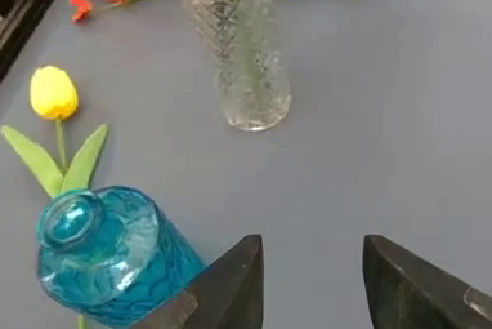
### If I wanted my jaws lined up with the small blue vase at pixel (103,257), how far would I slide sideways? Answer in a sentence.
In the left-right direction, the small blue vase at pixel (103,257) is displaced from the claw by 86 millimetres to the left.

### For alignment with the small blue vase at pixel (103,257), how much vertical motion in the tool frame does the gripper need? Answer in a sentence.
The up/down move of the end effector in its own frame that lines it up with the small blue vase at pixel (103,257) is 38 millimetres down.

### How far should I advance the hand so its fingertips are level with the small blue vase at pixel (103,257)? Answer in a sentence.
The remaining forward travel before the fingers are even with the small blue vase at pixel (103,257) is 65 millimetres.

